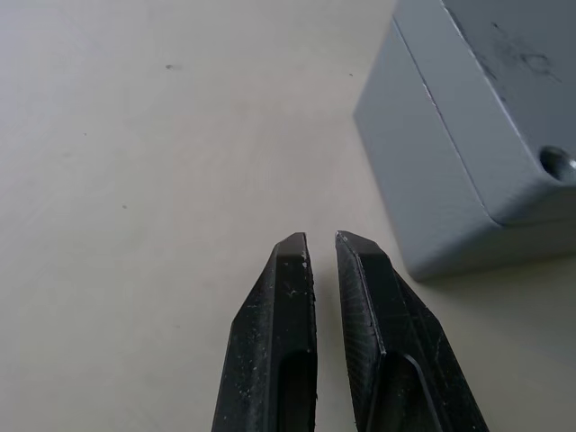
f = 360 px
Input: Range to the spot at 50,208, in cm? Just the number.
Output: 10.9
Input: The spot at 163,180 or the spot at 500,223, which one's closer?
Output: spot at 500,223
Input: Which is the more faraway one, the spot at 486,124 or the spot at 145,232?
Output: spot at 145,232
